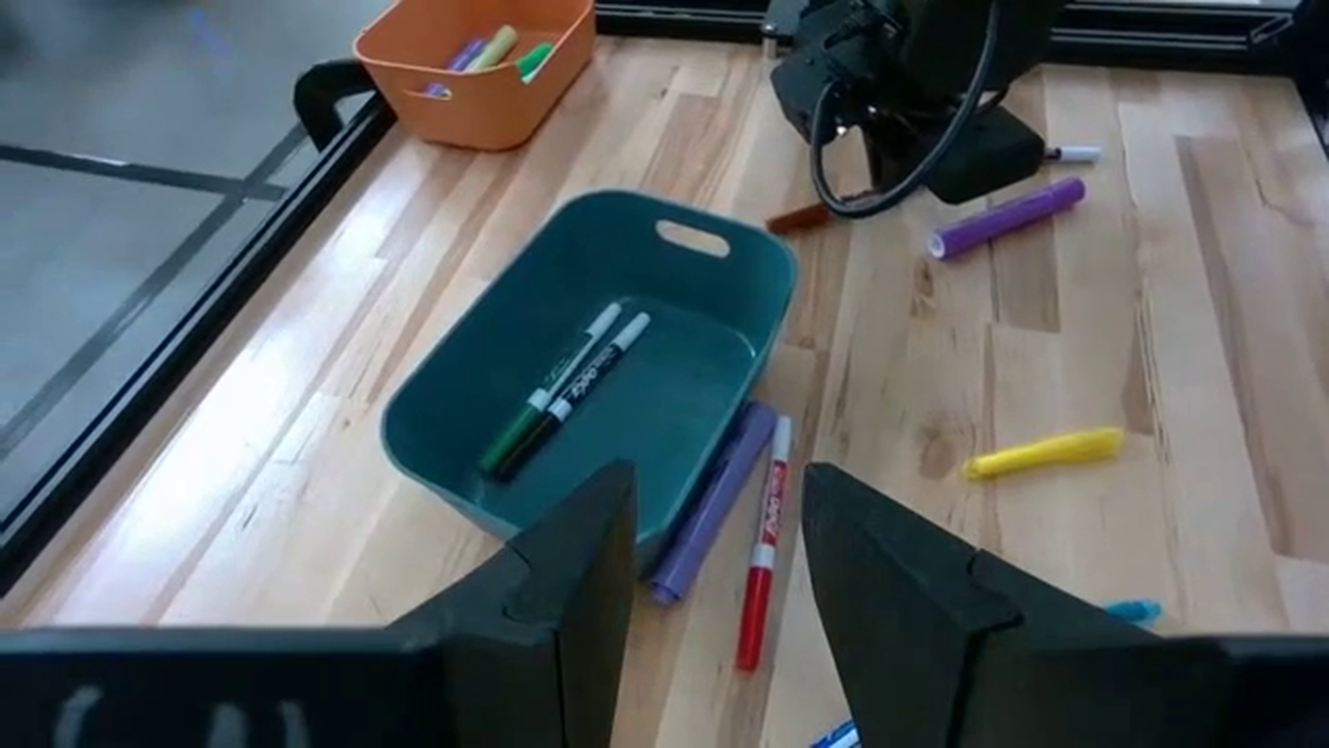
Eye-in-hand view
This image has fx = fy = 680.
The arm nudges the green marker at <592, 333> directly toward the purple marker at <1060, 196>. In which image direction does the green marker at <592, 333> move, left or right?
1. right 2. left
1
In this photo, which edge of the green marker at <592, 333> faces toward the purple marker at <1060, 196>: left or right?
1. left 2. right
2
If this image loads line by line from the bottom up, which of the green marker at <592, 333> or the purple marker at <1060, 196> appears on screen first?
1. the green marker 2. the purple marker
1
